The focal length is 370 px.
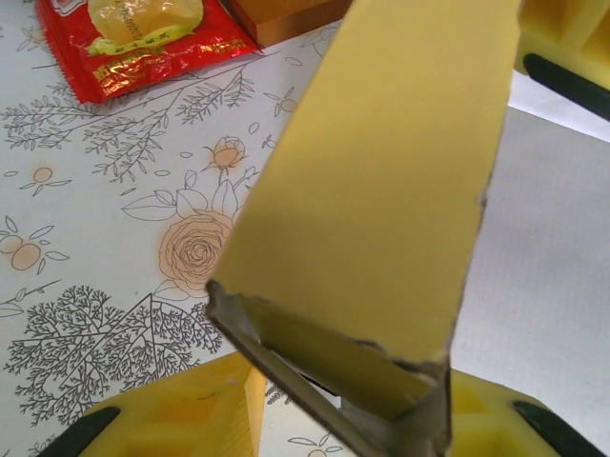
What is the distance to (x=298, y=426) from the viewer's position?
0.155 meters

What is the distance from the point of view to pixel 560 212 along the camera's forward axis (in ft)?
0.684

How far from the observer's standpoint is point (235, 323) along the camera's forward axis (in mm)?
51

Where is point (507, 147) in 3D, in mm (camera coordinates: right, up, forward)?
(120, 49, 222)

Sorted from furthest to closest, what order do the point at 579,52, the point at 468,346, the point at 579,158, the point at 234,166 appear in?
the point at 579,158
the point at 234,166
the point at 468,346
the point at 579,52

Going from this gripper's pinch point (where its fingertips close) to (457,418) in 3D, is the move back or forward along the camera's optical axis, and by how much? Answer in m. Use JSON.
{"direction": "back", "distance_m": 0.034}

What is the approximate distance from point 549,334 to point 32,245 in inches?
9.87

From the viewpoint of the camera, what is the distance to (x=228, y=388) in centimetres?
7.0

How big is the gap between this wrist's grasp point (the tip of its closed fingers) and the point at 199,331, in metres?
0.087

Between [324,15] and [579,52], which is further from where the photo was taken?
[324,15]

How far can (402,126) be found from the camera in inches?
2.06

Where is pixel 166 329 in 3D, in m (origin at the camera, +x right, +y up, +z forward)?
(-0.063, -0.044, 0.163)

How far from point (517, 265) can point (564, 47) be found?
0.143 metres

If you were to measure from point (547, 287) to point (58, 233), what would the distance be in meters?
0.244

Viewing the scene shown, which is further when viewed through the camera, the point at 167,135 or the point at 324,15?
the point at 324,15

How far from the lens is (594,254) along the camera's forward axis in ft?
0.660

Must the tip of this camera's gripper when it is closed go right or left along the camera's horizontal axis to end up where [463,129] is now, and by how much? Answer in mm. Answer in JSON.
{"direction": "right", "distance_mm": 20}

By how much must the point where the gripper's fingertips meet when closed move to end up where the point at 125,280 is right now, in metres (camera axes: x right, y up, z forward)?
(-0.085, 0.011, 0.075)

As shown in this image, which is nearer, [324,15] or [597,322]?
[597,322]

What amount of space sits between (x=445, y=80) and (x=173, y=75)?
0.190 m

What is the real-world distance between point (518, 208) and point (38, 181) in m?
0.252

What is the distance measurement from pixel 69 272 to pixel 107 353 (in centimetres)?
4.2

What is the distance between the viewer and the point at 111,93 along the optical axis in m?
0.192

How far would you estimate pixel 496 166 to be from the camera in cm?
21.6

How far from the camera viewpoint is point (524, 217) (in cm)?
20.5

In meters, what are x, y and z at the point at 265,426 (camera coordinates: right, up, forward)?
(-0.018, -0.082, 0.154)

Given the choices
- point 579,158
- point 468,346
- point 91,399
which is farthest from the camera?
point 579,158
